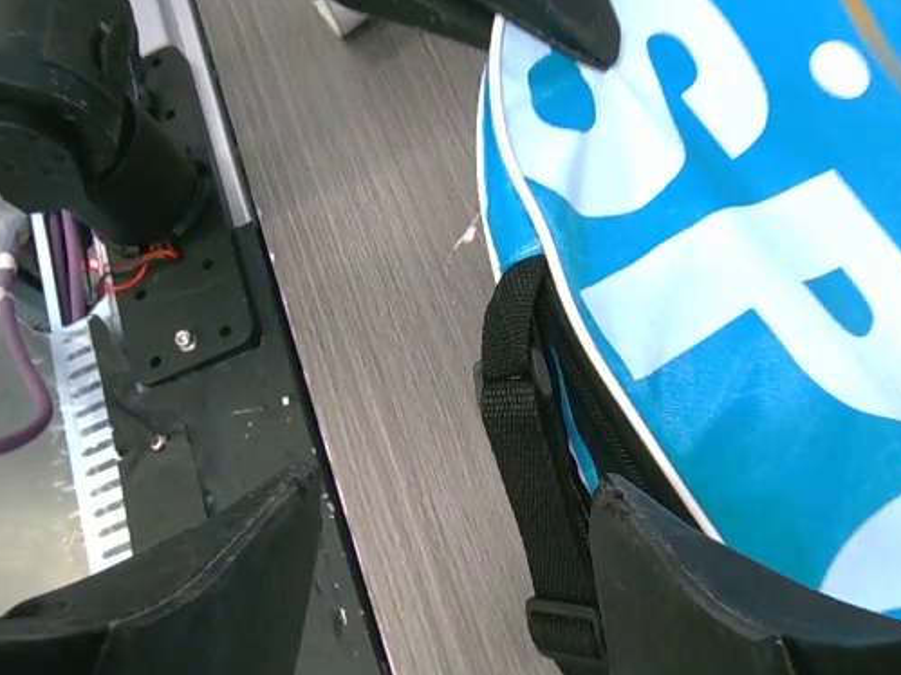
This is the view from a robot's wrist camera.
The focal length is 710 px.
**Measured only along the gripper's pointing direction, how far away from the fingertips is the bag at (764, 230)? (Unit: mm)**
82 millimetres in the pointing direction.

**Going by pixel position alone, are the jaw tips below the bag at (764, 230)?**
Yes.

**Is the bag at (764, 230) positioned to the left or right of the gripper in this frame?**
Easy: right.

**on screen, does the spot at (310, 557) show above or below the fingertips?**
In the picture, the spot at (310, 557) is below the fingertips.

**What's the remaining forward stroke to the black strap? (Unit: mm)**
33 millimetres from the fingertips.

